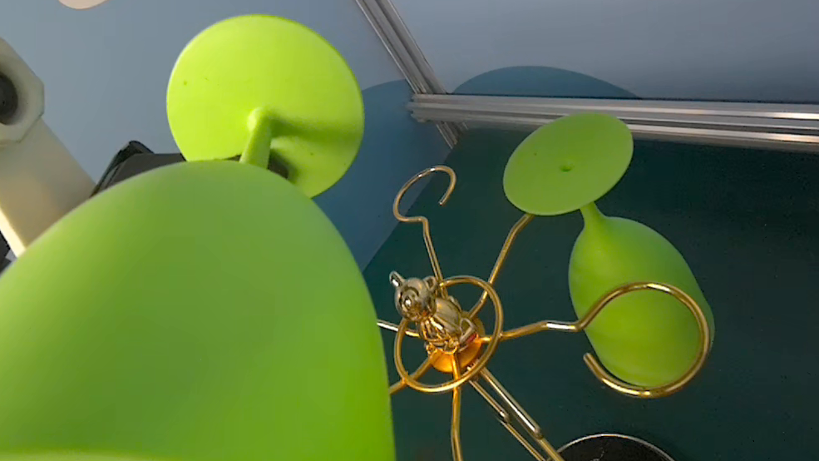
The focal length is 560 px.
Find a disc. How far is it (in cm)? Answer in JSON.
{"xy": [257, 61], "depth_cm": 20.4}
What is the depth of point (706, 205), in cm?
61.4
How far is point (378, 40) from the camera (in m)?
0.938
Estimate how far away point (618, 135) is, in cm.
31.6
